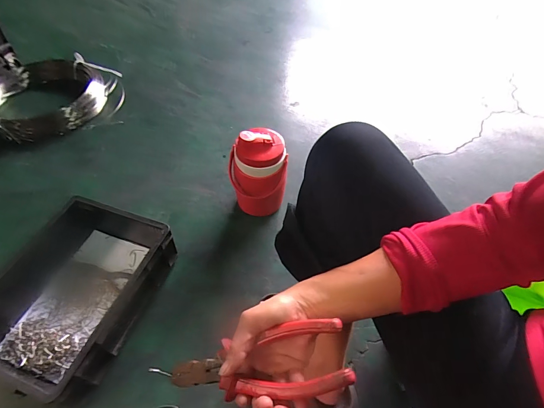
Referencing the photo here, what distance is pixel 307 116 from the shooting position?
109.7 centimetres

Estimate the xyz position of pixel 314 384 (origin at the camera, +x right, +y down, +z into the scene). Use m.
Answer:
(0.037, 0.160, 0.279)

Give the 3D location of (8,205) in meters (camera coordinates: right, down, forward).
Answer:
(-0.676, 0.002, 0.782)

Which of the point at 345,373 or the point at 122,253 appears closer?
the point at 345,373

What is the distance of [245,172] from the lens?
687 mm

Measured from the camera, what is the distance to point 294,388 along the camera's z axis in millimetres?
285

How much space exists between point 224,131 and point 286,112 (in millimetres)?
232

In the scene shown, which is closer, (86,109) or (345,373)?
(345,373)

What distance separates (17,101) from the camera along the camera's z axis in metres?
1.04

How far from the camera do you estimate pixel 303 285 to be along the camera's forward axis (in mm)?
340

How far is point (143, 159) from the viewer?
2.970ft

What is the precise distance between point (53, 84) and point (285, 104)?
2.745ft

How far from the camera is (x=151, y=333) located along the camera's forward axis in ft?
1.96

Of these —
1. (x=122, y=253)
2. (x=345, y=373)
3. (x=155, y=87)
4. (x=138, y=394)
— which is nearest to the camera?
(x=345, y=373)

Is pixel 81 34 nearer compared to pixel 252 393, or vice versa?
pixel 252 393

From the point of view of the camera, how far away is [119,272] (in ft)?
2.22

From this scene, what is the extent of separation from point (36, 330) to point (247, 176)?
20.44 inches

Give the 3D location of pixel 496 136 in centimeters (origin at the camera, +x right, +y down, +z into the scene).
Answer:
(71.7, -21.7, 103.1)

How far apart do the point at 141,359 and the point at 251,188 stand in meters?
0.40

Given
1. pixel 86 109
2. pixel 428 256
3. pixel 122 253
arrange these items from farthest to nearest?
pixel 86 109 → pixel 122 253 → pixel 428 256

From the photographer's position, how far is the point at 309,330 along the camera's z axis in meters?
0.30

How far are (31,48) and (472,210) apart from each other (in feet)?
6.04

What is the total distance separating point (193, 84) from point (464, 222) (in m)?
1.10
